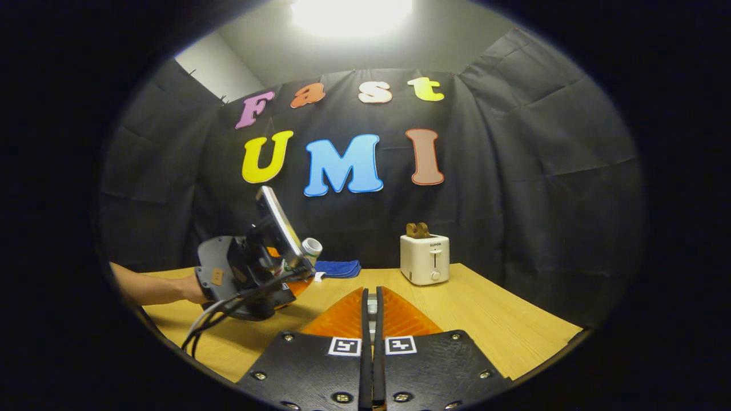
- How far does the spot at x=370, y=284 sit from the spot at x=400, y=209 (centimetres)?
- 36.4 centimetres
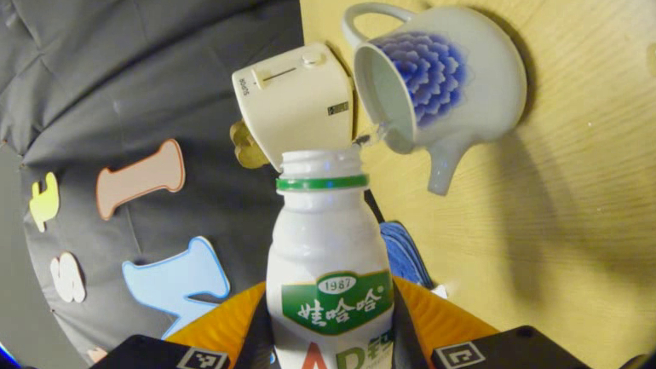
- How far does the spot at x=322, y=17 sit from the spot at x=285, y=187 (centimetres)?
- 36.9 centimetres
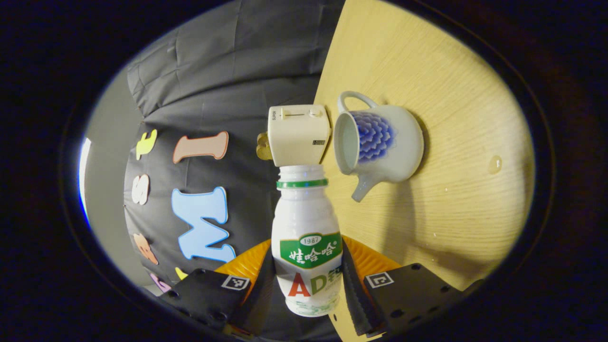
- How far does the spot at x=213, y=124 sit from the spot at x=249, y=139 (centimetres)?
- 22.8 centimetres
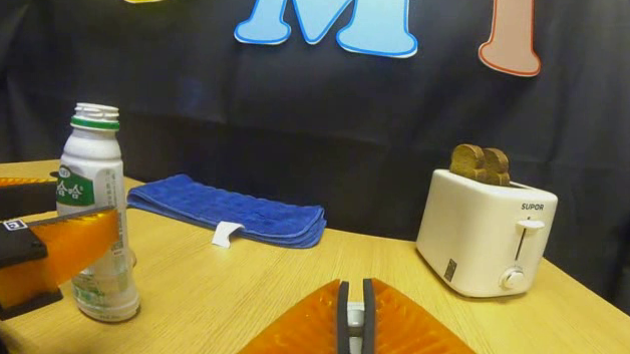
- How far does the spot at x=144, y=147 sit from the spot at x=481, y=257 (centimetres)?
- 67.6 centimetres
